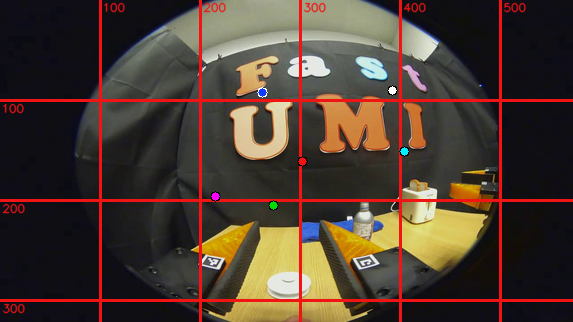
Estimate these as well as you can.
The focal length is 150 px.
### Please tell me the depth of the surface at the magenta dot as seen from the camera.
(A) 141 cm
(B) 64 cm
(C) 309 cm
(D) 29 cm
B

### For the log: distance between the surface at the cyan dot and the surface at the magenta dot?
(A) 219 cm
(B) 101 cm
B

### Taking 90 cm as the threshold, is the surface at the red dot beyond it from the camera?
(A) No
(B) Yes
A

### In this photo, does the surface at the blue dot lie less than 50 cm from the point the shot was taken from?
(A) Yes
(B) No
B

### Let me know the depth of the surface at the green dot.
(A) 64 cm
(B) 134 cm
A

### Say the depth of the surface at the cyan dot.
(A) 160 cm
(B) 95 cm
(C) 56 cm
C

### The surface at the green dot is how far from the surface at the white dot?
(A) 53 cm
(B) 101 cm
B

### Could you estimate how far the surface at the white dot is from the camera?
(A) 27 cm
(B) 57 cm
B

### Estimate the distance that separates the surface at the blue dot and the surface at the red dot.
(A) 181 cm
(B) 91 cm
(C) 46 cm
C

